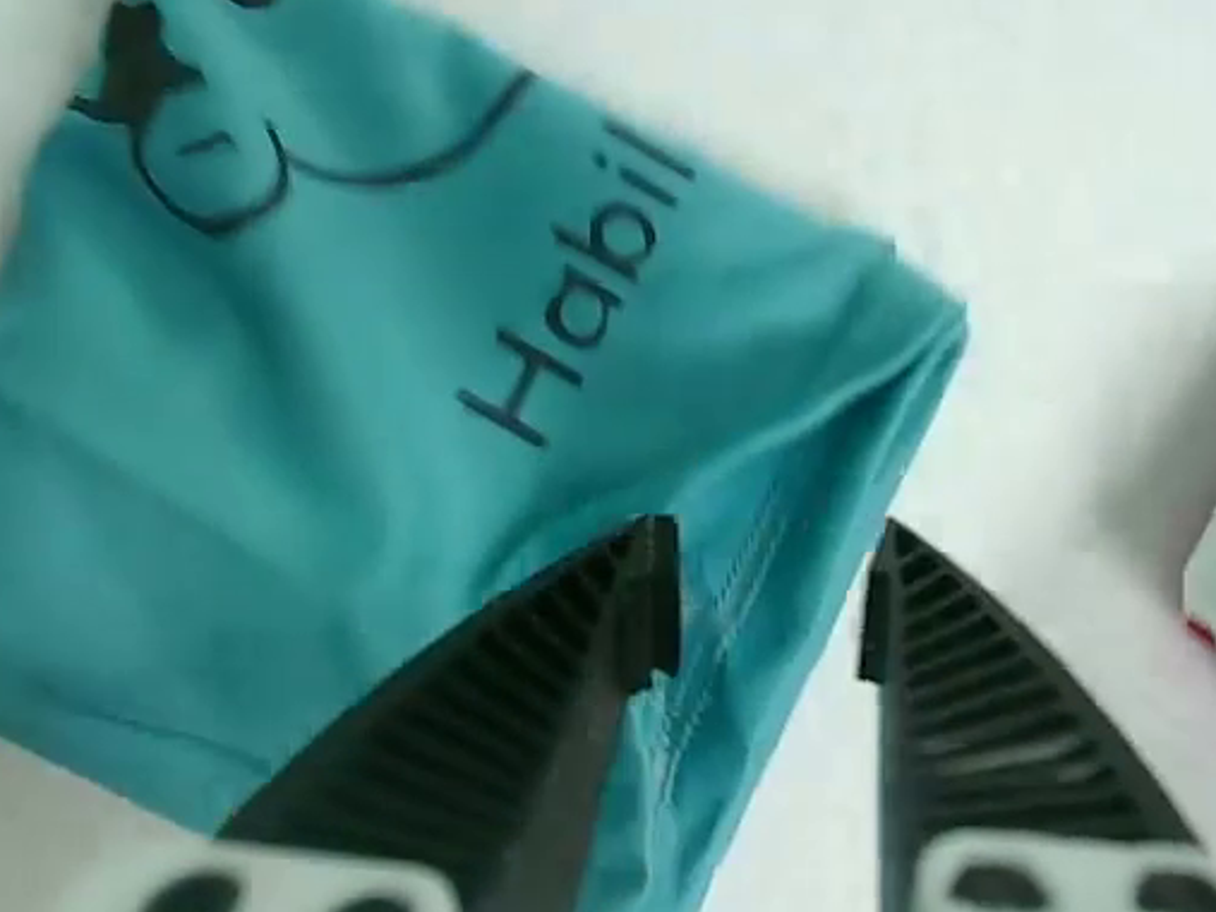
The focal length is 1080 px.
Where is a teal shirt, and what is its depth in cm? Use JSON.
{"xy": [428, 354], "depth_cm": 21.4}
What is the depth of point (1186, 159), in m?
0.244
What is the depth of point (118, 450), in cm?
20.3
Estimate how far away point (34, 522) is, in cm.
20.1
